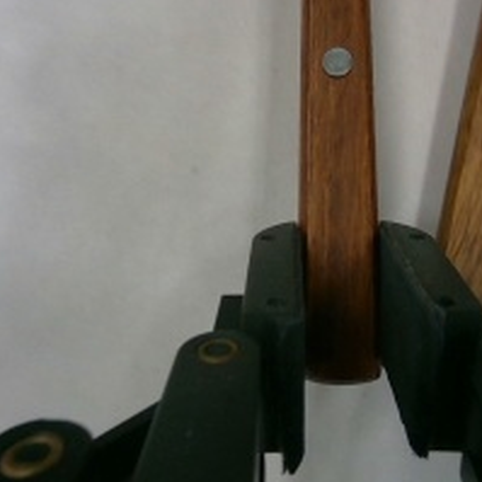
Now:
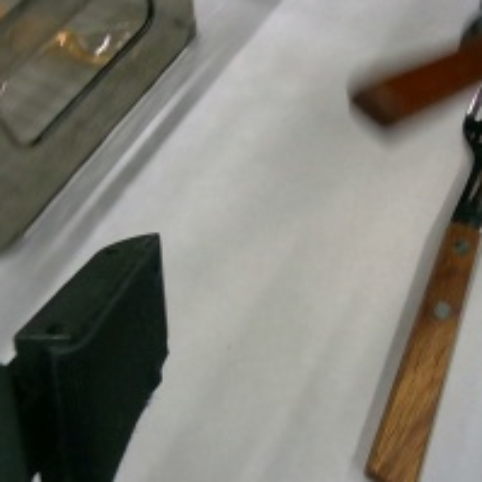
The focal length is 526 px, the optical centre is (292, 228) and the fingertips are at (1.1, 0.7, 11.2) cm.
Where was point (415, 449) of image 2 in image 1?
out of view
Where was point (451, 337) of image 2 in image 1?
out of view
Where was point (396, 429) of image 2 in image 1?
[463, 242]
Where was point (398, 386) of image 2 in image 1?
[458, 176]
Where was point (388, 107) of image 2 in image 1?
out of view
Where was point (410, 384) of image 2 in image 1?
[476, 170]
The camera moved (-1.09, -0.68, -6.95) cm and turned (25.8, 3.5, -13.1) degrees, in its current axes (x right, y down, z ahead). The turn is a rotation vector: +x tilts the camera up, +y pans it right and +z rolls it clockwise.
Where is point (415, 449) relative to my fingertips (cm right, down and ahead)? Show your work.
Same point in image 1: out of view, so can't triangulate
Depth ≈ 16.6 cm
Right of the camera = (x − centre x) × depth / focal length = (415 − 292) × 16.6 / 526 = 3.9 cm
Down from the camera = (y − centre y) × depth / focal length = (449 − 228) × 16.6 / 526 = 7.0 cm
Offset = (right, down, depth) − fingertips = (3.9, 7.0, 16.6) − (1.1, 0.7, 11.2) = (2.8, 6.3, 5.4) cm
Between the fingers? no
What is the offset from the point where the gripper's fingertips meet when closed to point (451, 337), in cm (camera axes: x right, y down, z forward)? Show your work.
Same point in image 1: out of view, so can't triangulate
Depth ≈ 18.2 cm
Right of the camera = (x − centre x) × depth / focal length = (451 − 292) × 18.2 / 526 = 5.5 cm
Down from the camera = (y − centre y) × depth / focal length = (337 − 228) × 18.2 / 526 = 3.8 cm
Offset = (right, down, depth) − fingertips = (5.5, 3.8, 18.2) − (1.1, 0.7, 11.2) = (4.4, 3.1, 7.0) cm
Between the fingers? no
